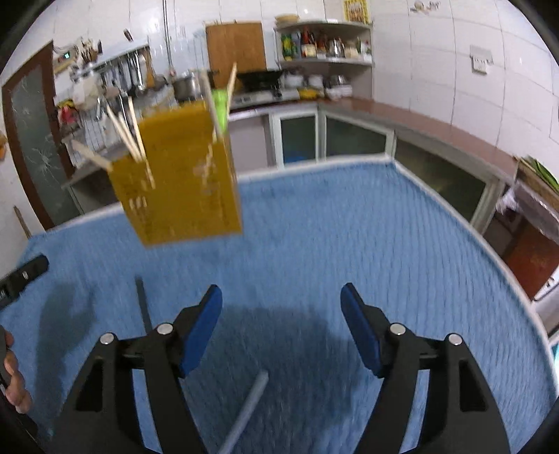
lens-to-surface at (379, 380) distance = 13.4 cm.
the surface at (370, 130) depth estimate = 89.1 cm.
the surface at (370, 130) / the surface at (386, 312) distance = 95.9 cm.
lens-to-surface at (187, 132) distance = 25.0 cm.
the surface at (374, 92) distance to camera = 127.8 cm.
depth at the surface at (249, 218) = 30.6 cm.
